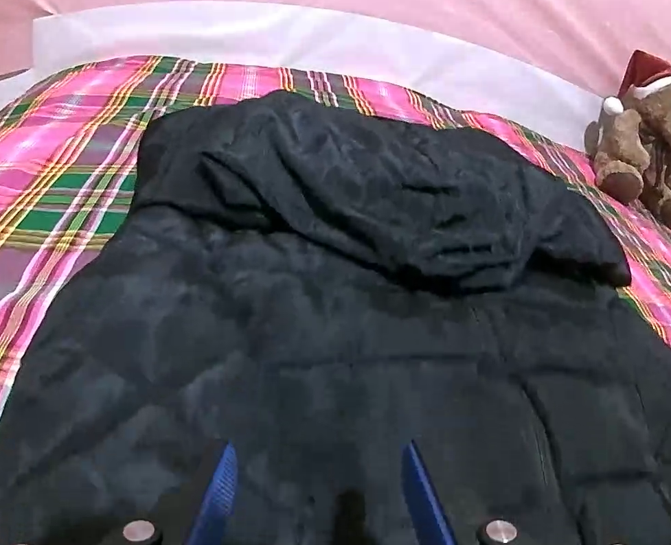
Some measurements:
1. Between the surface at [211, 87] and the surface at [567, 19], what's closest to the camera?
The surface at [211, 87]
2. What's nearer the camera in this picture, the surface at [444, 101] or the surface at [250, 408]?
The surface at [250, 408]
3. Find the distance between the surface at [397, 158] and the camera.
Around 29.1cm
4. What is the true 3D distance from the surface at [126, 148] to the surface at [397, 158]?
Around 32.1cm
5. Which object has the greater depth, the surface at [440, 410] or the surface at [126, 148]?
The surface at [126, 148]
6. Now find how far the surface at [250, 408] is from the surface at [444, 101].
Around 94.7cm
